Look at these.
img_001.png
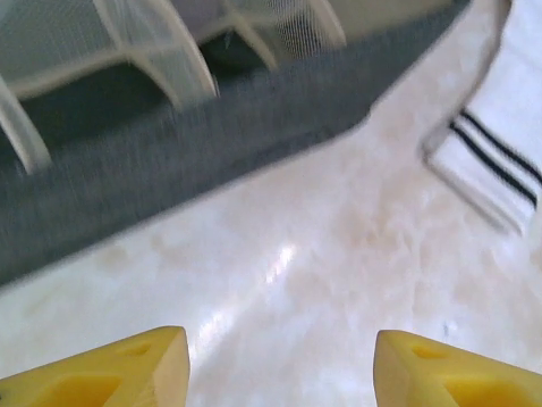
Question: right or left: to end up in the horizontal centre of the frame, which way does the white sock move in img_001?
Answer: left

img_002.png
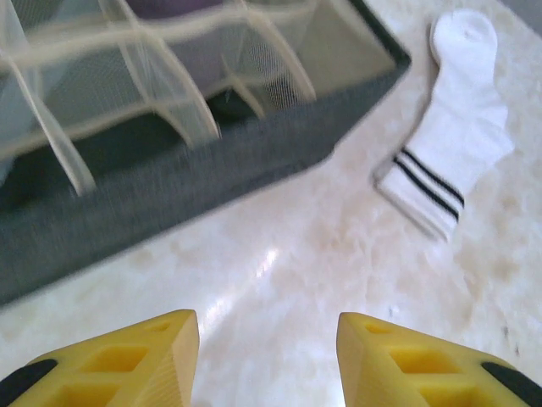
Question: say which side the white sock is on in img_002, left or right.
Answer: right

